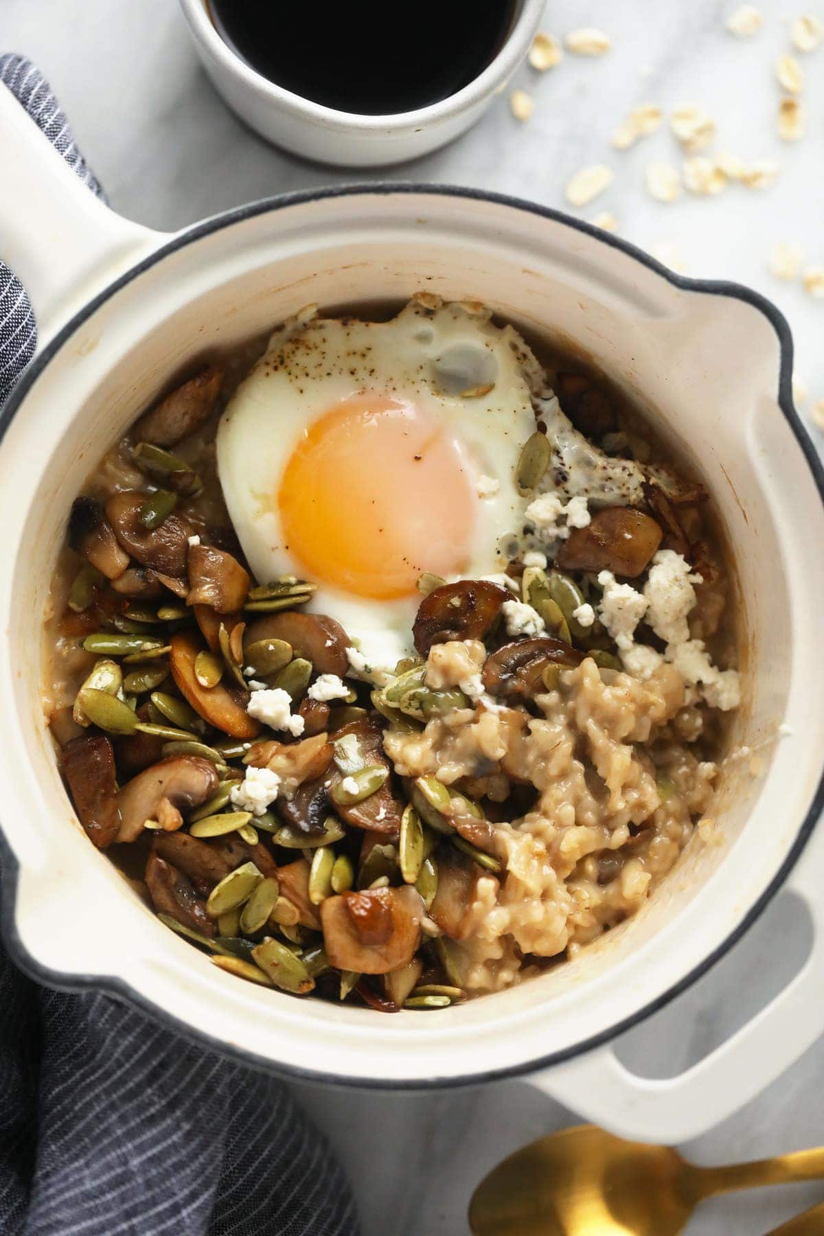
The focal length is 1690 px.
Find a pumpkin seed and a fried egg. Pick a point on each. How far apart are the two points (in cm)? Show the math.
Pumpkin seed: at (120, 644), depth ≈ 32.9 cm
Fried egg: at (377, 459), depth ≈ 34.0 cm
Gap across the image ≈ 6.2 cm
Depth gap = 34.0 − 32.9 = 1.1 cm
Straight-line distance = √(gap across the image² + depth gap²) = √(6.2² + 1.1²) = 6.3 cm
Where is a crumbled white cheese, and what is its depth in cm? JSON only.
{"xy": [621, 610], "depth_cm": 33.4}
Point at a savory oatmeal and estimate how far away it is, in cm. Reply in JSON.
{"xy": [392, 660], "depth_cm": 34.0}
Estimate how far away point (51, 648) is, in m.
0.33
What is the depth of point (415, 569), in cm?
34.2
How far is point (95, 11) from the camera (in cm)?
37.0
